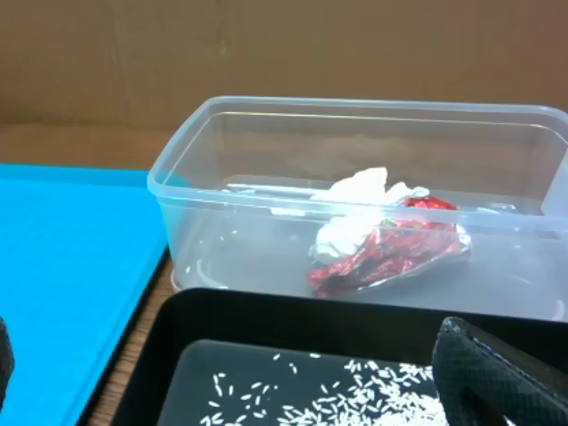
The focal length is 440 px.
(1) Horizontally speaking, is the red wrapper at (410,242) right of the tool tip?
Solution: Yes
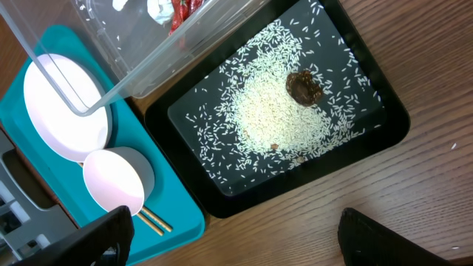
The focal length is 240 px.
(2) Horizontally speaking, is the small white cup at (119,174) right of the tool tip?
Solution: No
